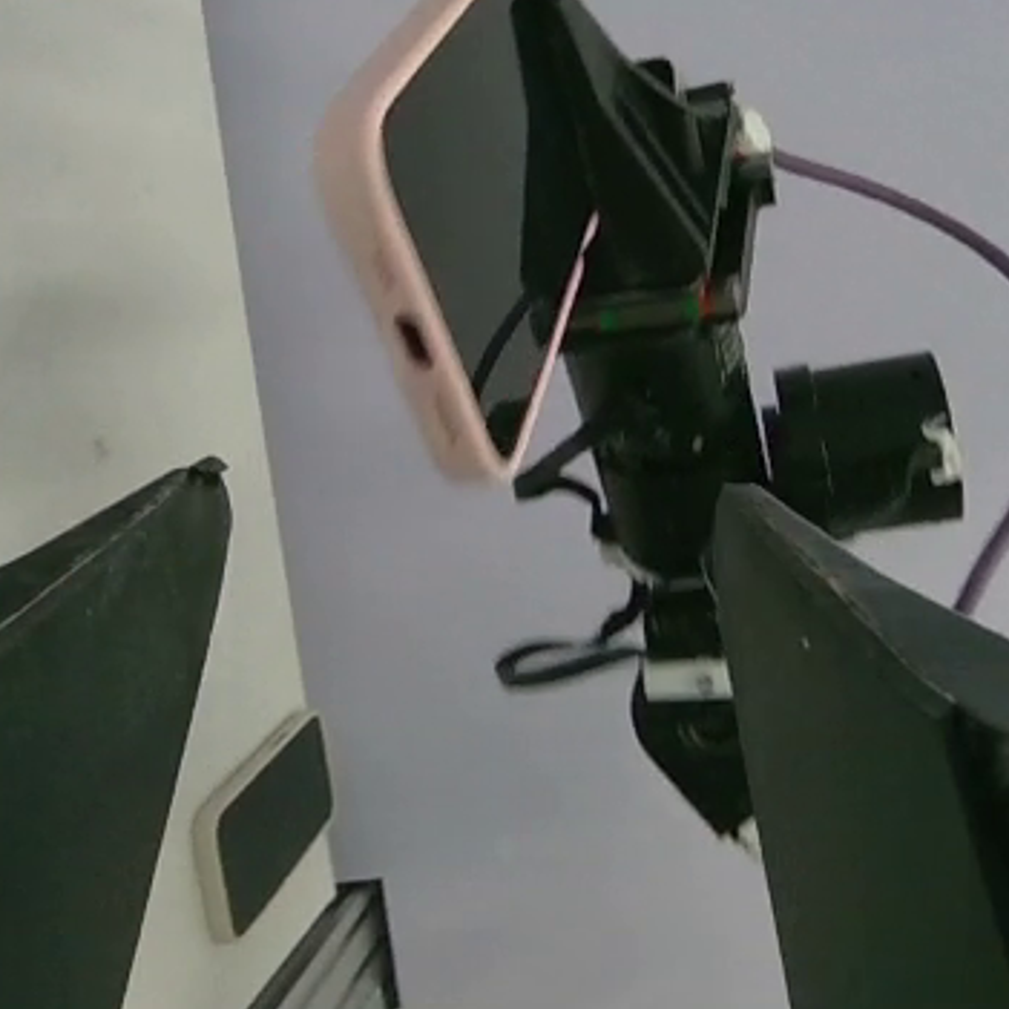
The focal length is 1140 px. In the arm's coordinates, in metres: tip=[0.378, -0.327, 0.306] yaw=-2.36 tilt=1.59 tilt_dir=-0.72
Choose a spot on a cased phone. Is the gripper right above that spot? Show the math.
Cased phone: pixel (455, 188)
Where the gripper would land: left of the picture
Offset right in the picture ~ 0.002 m
Offset up in the picture ~ 0.071 m
Picture right, in the arm's axes = (cos(yaw), sin(yaw)) = (cos(-2.36), sin(-2.36)) = (-0.710, -0.704)
Picture up, in the arm's axes = (-sin(yaw), cos(yaw)) = (0.704, -0.710)
Move = offset right * picture right + offset up * picture up = 0.002 * (-0.710, -0.704) + 0.071 * (0.704, -0.710) = (0.049, -0.052) m
Goal = tip + move = (0.378, -0.327) + (0.049, -0.052) = (0.427, -0.379) m
Length of the move = sqrt(0.049**2 + (-0.052)**2) = 0.071 m
Lined up (within 0.02 m)? 0.071 >= 0.02, so no
